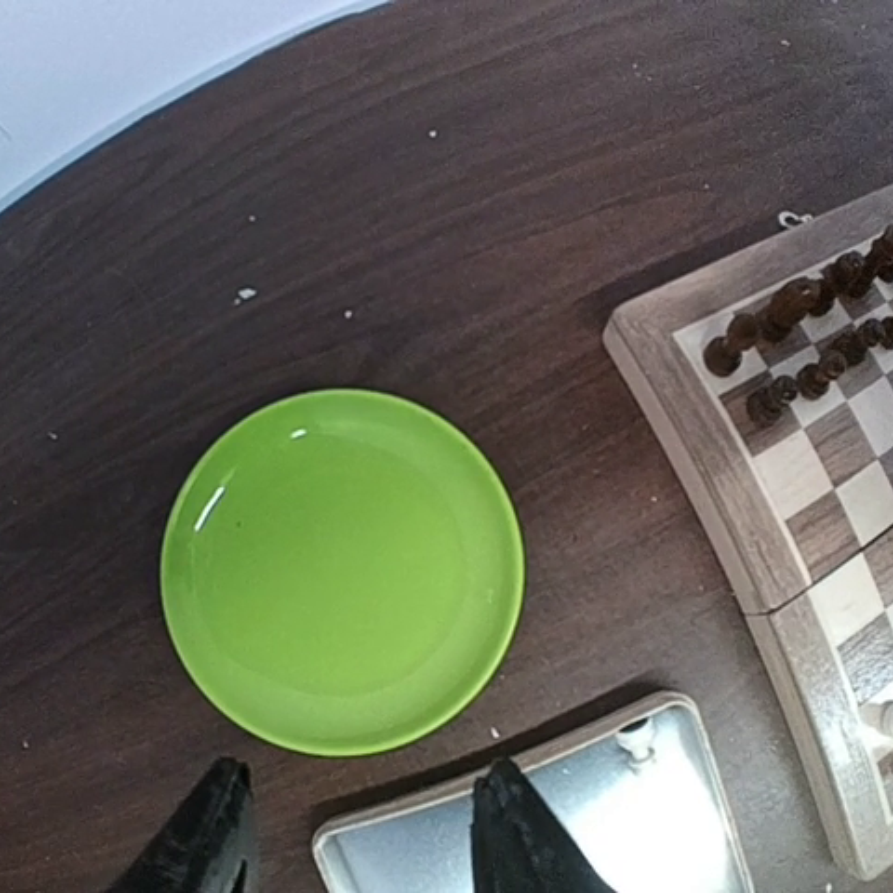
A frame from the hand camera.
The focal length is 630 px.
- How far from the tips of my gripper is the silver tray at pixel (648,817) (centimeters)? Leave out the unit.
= 19.6
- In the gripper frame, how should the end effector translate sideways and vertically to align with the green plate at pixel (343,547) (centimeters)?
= 0.9 to the left and 5.4 down
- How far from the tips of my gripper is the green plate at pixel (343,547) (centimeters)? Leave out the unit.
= 17.1
